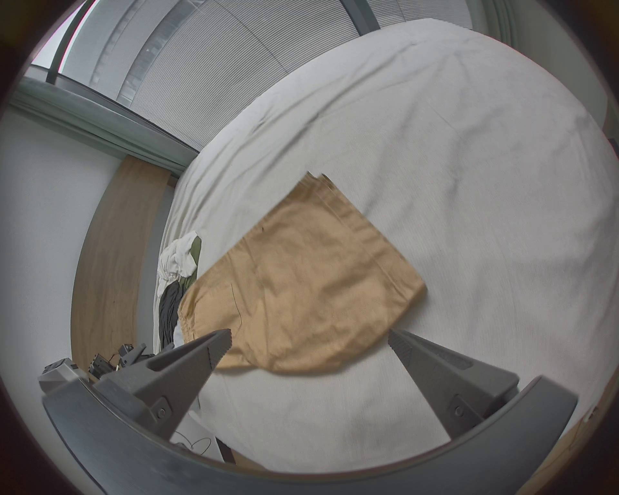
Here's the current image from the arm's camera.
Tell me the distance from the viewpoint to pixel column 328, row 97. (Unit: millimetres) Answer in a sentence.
In camera coordinates, pixel column 328, row 97 has a depth of 337 millimetres.
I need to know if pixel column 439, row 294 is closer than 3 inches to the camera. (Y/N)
N
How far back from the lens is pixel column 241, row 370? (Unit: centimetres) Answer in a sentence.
Along the camera's viewing axis, pixel column 241, row 370 is 27.0 centimetres out.
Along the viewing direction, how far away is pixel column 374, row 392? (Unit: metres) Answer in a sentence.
In this image, the depth of pixel column 374, row 392 is roughly 0.151 metres.
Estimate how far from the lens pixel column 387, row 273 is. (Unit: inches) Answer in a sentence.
Measured from the camera, pixel column 387, row 273 is 6.4 inches away.
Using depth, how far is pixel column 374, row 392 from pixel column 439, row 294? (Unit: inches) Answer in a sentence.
Pixel column 374, row 392 and pixel column 439, row 294 sit about 5.3 inches from each other.
